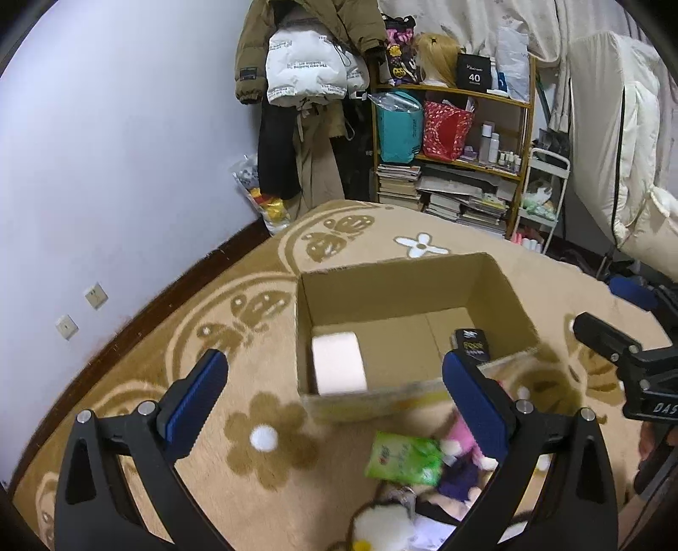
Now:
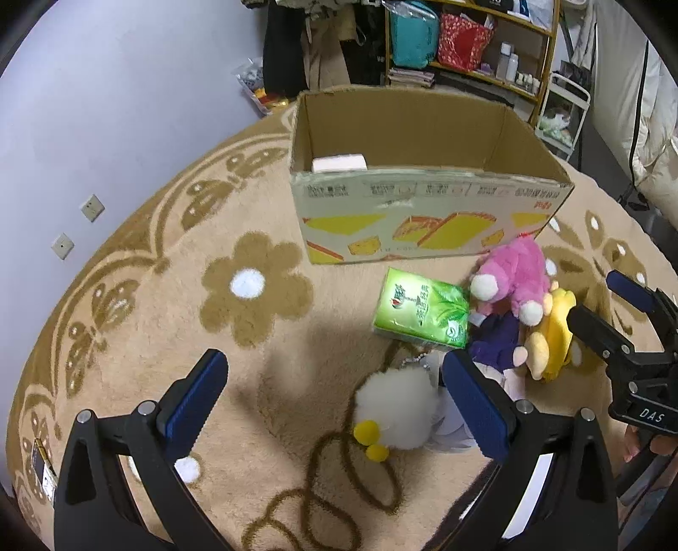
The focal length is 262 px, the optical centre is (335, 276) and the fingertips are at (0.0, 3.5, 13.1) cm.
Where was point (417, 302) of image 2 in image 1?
[399, 458]
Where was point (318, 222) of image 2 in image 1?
[320, 412]
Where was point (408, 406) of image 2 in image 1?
[390, 531]
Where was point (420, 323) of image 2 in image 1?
[401, 473]
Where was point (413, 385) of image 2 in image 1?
[395, 519]
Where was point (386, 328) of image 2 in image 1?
[375, 476]
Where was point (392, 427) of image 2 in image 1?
[380, 542]
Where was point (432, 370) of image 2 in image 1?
[409, 505]
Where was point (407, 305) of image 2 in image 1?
[391, 461]
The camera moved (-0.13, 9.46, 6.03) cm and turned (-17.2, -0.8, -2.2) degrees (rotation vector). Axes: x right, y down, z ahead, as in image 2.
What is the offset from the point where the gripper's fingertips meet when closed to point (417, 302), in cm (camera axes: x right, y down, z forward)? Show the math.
Same point in image 1: (399, 458)
Lens distortion: too large to triangulate
Depth by eye ≈ 19.4 cm
Right of the camera ≈ 6.3 cm
Down from the camera ≈ 2.0 cm
Offset = (right, down, depth) - fingertips = (6.3, 2.0, 19.4) - (0.0, 3.5, 13.1) = (6.3, -1.5, 6.3) cm
Between the fingers? no
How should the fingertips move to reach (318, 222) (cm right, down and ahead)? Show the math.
Same point in image 1: (320, 412)
Lens distortion: too large to triangulate
Depth by eye ≈ 18.9 cm
Right of the camera = (x - centre x) · depth / focal length = (318 - 335) · 18.9 / 262 = -1.2 cm
Down from the camera = (y - centre y) · depth / focal length = (222 - 276) · 18.9 / 262 = -3.9 cm
Offset = (right, down, depth) - fingertips = (-1.2, -3.9, 18.9) - (0.0, 3.5, 13.1) = (-1.2, -7.4, 5.8) cm
Between the fingers? no
